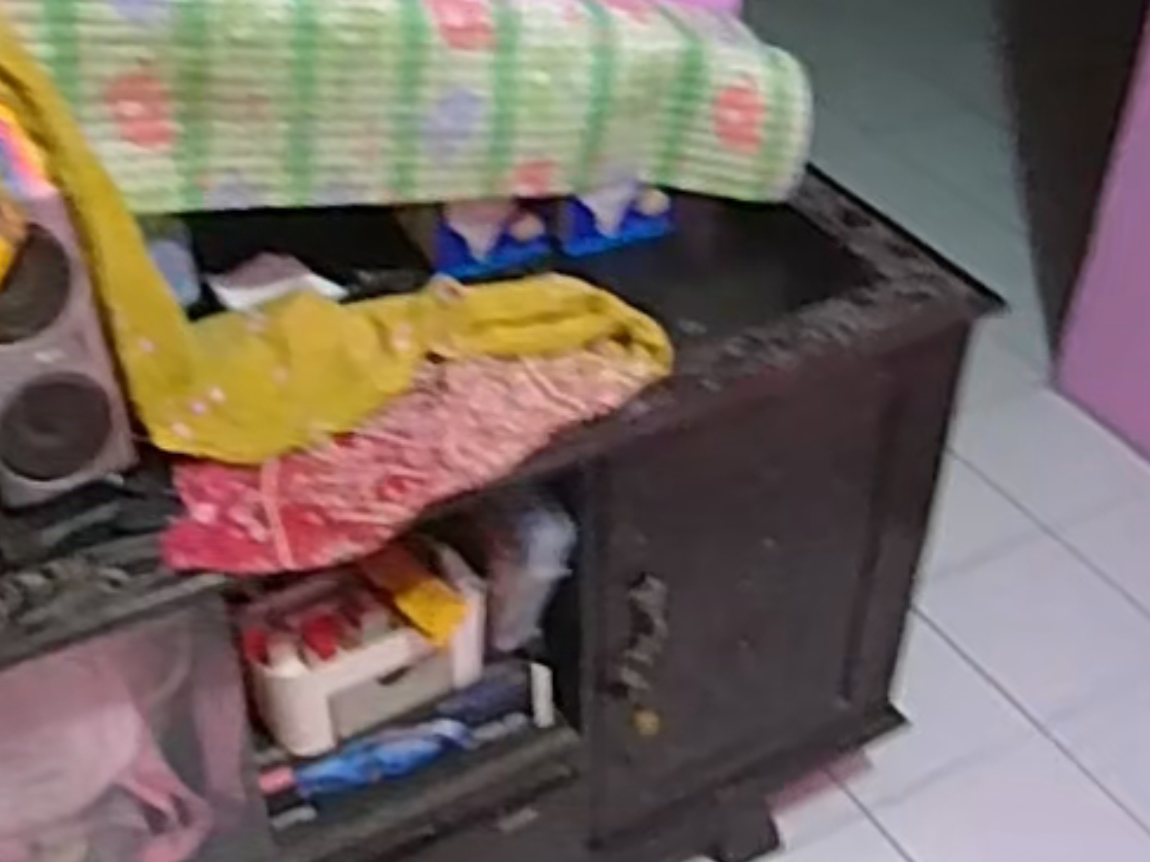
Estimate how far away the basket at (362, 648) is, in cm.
137.2
